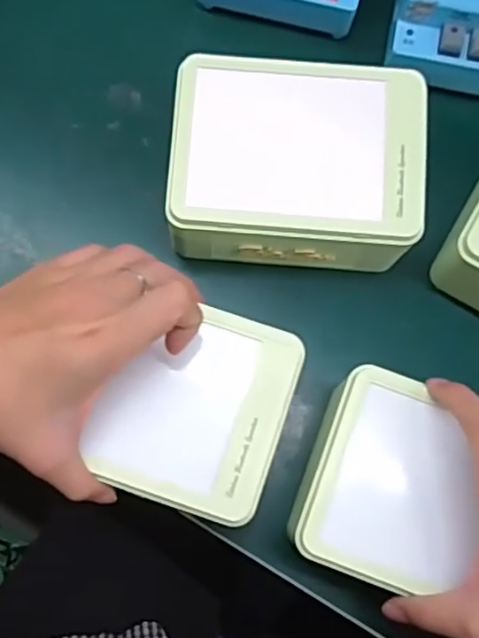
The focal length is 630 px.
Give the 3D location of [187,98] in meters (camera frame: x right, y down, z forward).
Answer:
(-0.030, -0.122, 0.367)

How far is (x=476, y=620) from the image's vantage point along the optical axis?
0.882 feet

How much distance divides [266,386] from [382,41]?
254mm

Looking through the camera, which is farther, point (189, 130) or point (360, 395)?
point (189, 130)

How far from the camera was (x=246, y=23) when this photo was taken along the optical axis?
446 millimetres

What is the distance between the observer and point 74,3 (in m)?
0.439

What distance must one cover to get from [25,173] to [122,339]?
0.181m

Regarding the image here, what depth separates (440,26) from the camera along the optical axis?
0.409m

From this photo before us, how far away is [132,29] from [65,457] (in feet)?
0.968

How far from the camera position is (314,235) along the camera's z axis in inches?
14.18

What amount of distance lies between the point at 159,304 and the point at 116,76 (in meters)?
0.209

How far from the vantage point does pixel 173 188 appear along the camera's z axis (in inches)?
13.90

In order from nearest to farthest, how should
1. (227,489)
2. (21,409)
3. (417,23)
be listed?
(21,409) → (227,489) → (417,23)

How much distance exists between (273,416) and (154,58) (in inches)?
10.10

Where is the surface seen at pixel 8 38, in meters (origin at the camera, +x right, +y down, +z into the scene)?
(-0.153, -0.183, 0.427)

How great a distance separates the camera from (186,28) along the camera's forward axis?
0.440 m

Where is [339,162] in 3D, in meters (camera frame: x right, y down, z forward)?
(0.055, -0.086, 0.366)

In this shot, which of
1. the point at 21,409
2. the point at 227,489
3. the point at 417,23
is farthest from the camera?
the point at 417,23

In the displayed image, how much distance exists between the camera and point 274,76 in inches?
14.86

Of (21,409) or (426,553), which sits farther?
(426,553)

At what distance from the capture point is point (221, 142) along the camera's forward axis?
363 mm

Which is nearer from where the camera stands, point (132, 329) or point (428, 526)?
point (132, 329)

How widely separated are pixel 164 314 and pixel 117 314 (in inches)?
0.84
